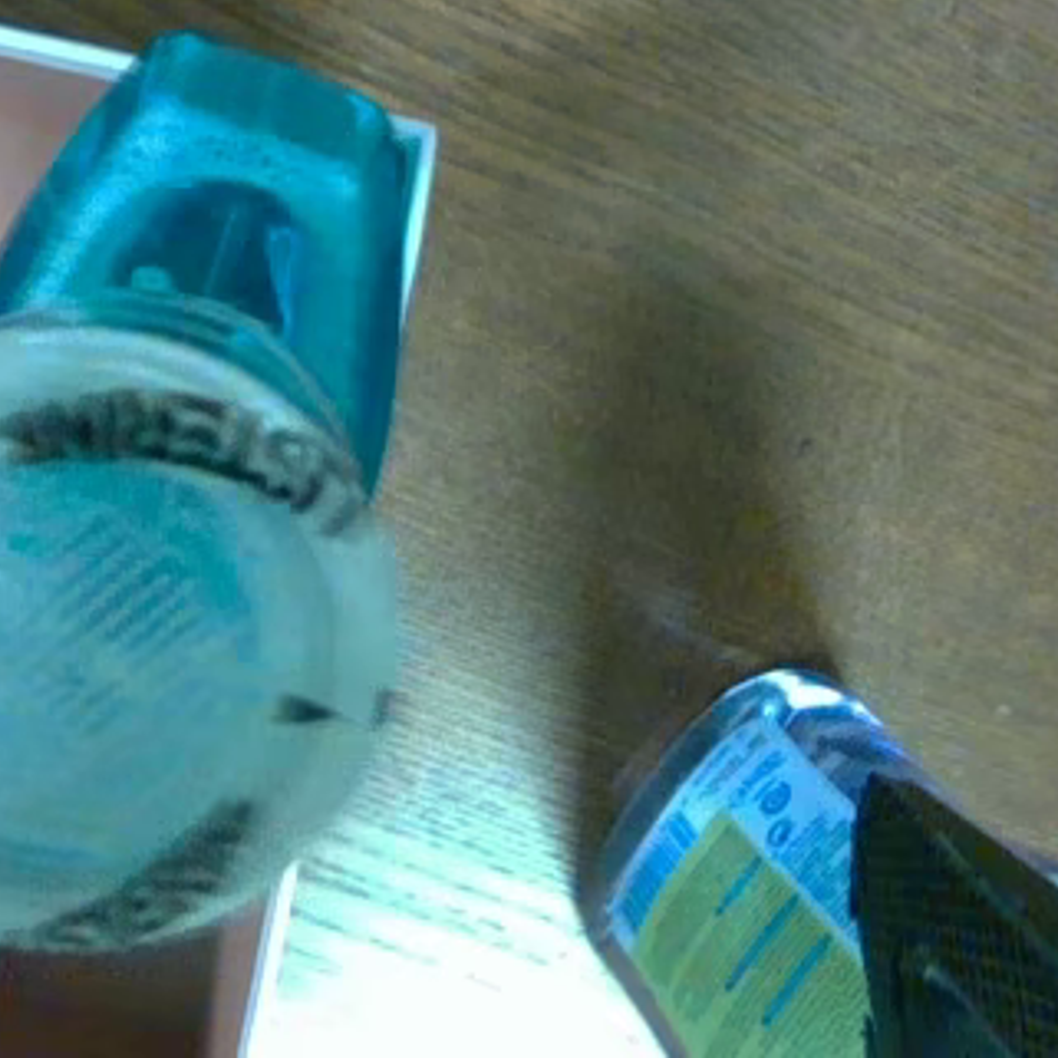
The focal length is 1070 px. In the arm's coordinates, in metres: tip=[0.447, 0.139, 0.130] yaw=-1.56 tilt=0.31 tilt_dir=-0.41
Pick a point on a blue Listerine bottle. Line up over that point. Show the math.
Blue Listerine bottle: at (70, 644)
Where the gripper would land: (305, 534)
Gap right in the picture ≈ -0.020 m
Gap up in the picture ≈ 0.033 m (as if seen from straight overhead; perspective puts the point's pixel below the landing spot)
Picture right, in the arm's axes = (cos(yaw), sin(yaw)) = (cos(-1.56), sin(-1.56)) = (0.011, -1.000)
Picture up, in the arm's axes = (-sin(yaw), cos(yaw)) = (1.000, 0.011)
Move = gap right * picture right + gap up * picture up = -0.020 * (0.011, -1.000) + 0.033 * (1.000, 0.011) = (0.033, 0.020) m
Target = tip + move = (0.447, 0.139) + (0.033, 0.020) = (0.480, 0.159) m
Distance to move = sqrt(0.033^2 + 0.020^2) = 0.039 m
Lined up before the move (within 0.02 m)? 0.039 >= 0.02, so no
